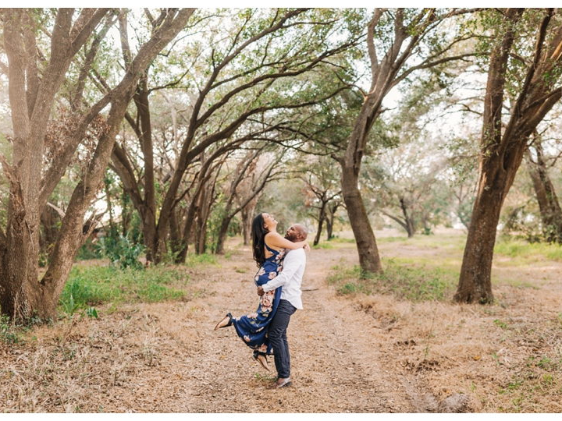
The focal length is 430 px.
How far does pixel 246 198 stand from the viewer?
74.7 ft

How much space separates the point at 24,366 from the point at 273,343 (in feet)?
7.78

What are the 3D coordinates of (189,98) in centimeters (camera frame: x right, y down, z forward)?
(-328, -401, 1541)

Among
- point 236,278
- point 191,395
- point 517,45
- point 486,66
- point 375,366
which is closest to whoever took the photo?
point 191,395

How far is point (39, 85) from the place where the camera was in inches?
211

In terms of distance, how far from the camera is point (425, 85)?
1102cm

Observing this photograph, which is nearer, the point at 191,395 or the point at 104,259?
the point at 191,395

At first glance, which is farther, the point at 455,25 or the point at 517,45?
the point at 455,25

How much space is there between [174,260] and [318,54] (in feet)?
22.8

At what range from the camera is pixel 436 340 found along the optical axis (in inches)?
205

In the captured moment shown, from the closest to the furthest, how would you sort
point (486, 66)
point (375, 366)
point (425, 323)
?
point (375, 366) → point (425, 323) → point (486, 66)

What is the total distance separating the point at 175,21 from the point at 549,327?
6436mm

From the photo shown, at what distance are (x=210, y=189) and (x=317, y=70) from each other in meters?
8.31

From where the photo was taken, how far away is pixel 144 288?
778 cm

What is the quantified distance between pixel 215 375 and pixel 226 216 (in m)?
14.8

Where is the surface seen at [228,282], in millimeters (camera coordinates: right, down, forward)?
(-1269, 1739, 10369)

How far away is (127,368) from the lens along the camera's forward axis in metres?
4.29

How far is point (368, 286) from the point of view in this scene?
9018 mm

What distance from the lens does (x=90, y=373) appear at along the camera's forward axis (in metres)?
4.09

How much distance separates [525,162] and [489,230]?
36.1 ft

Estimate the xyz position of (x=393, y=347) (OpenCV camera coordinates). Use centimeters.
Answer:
(139, 169, 531)

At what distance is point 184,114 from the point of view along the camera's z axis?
1651cm
